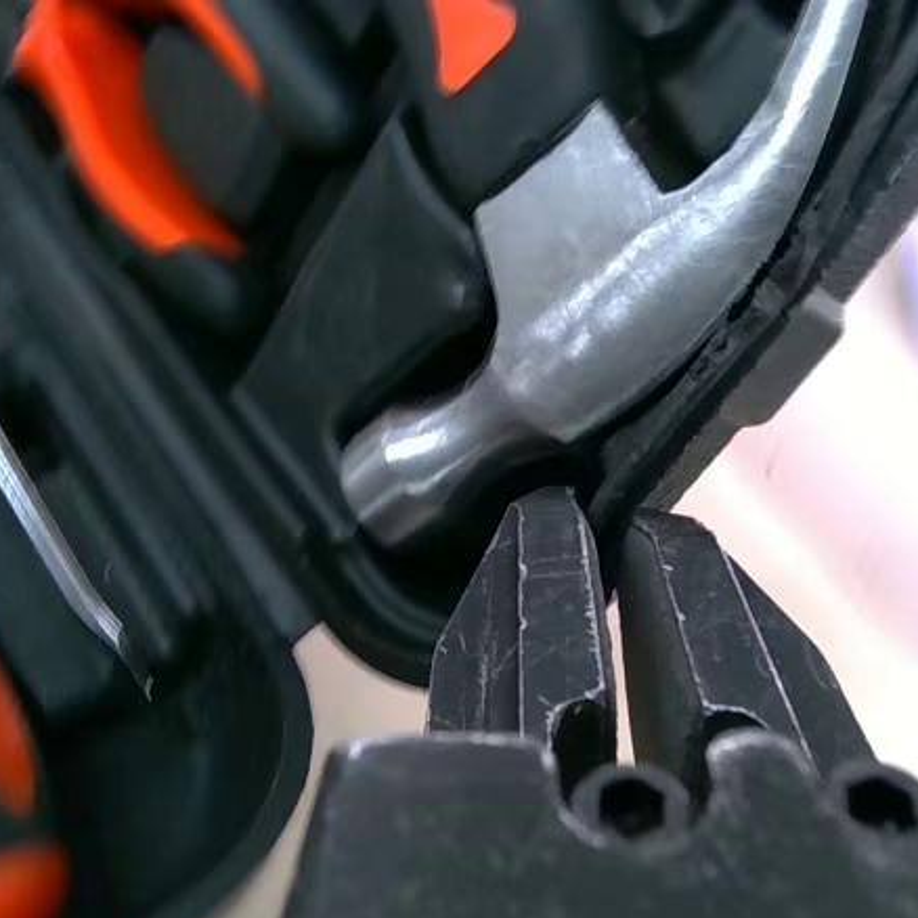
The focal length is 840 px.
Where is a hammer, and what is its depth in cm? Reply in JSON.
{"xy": [615, 317], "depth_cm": 9.5}
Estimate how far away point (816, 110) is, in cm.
8.5
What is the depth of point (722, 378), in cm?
9.4
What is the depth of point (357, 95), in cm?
13.6
